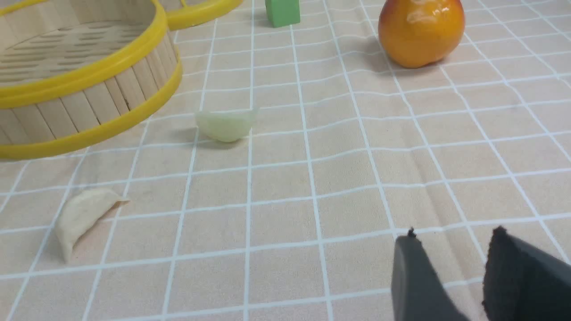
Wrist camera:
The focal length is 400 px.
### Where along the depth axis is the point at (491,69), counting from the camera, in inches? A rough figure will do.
15 in.

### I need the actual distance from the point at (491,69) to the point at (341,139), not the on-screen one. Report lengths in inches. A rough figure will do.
7 in.

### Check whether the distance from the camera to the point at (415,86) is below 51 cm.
Yes.

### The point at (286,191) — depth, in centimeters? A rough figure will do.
30 cm.

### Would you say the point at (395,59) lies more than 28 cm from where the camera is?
Yes.

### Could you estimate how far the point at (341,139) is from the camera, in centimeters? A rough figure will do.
34 cm.

